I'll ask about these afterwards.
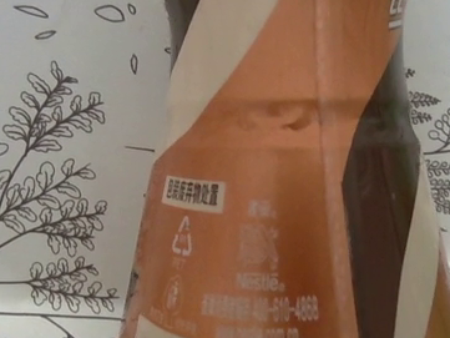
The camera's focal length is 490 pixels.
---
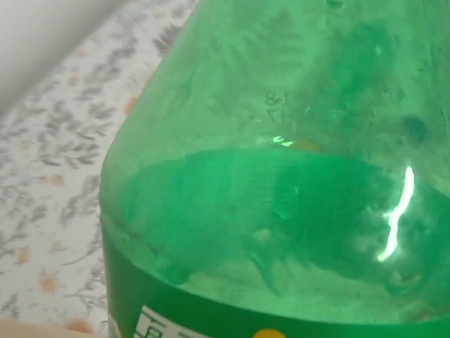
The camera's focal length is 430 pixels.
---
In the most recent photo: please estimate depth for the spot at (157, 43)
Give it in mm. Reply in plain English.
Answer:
544mm or so.
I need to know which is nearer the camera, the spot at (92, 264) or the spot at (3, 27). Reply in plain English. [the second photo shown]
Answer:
The spot at (92, 264).
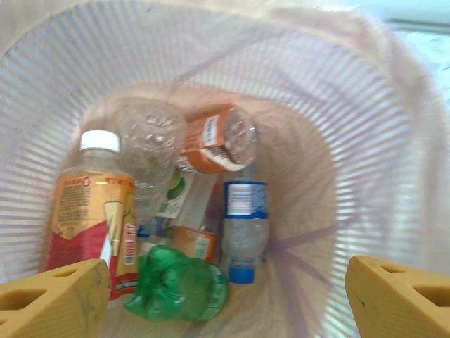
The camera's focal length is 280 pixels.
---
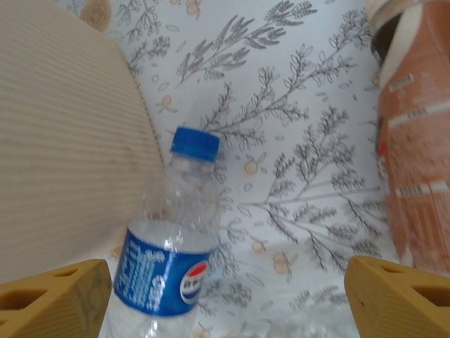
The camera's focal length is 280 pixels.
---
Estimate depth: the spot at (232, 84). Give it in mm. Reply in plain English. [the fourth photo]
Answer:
201mm.
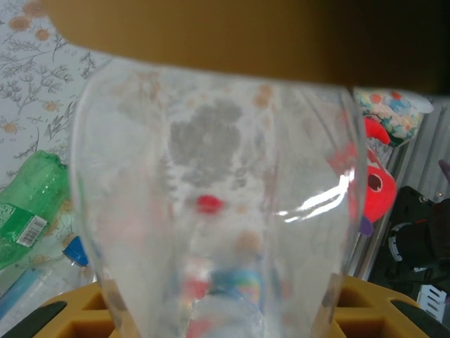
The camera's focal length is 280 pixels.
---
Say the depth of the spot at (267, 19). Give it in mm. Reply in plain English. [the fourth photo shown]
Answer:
Somewhere near 190mm.
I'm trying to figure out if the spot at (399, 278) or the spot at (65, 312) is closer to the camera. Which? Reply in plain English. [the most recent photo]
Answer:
the spot at (65, 312)
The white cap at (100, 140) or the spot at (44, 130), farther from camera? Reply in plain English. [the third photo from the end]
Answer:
The white cap at (100, 140) is more distant.
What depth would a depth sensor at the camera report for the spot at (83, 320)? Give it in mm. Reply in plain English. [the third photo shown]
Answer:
About 79mm from the camera.
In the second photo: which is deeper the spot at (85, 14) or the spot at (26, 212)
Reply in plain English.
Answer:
My answer is the spot at (85, 14).
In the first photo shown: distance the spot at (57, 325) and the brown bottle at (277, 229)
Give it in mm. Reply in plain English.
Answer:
Estimated: 78mm.
